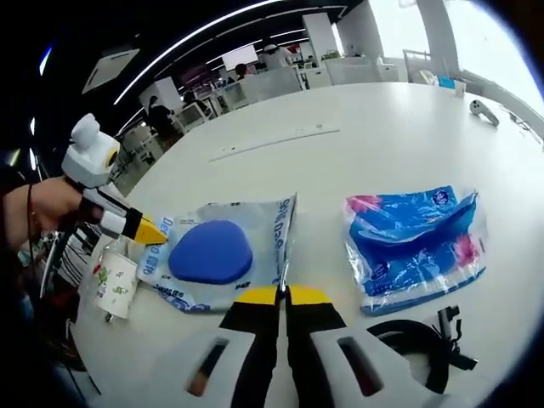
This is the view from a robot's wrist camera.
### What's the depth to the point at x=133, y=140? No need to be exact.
roughly 3719 millimeters

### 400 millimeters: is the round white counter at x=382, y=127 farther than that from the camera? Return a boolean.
false

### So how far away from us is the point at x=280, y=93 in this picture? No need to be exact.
roughly 1283 millimeters

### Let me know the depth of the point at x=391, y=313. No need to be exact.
roughly 95 millimeters

